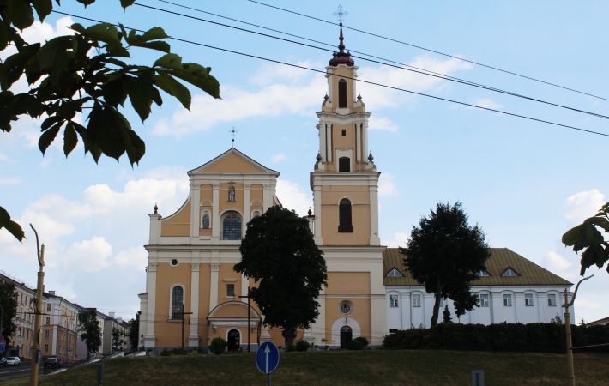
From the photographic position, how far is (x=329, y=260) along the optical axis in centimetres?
5997

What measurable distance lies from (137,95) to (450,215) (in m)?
56.6

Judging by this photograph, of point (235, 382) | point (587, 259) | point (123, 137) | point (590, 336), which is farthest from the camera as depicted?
point (590, 336)

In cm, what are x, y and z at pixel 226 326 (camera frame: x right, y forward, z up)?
(-587, 5722, -1009)

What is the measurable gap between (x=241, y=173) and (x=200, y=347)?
564 inches

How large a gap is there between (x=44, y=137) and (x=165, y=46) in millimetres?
735

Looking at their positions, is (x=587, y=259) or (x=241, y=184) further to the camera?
(x=241, y=184)

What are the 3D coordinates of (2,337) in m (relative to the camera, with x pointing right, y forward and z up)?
(-26.66, 66.69, -12.74)

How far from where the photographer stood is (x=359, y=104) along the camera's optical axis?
63.7 m

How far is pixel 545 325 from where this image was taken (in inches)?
1975

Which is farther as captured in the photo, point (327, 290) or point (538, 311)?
point (538, 311)

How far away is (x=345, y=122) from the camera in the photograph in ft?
208

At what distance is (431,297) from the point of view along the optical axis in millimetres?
75812

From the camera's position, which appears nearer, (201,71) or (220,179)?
(201,71)

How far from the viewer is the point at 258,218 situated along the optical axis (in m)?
50.2

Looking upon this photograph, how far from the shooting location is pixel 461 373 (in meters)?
43.7

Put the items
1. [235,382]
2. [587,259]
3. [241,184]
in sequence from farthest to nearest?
[241,184], [235,382], [587,259]

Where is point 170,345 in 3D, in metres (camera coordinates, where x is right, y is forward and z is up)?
(-10.24, 57.69, -11.61)

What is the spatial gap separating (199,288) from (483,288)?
3082cm

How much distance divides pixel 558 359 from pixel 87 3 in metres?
48.9

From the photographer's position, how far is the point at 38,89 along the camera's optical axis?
3424mm

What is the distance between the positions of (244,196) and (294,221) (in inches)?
517

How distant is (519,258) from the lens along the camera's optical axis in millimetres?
79438
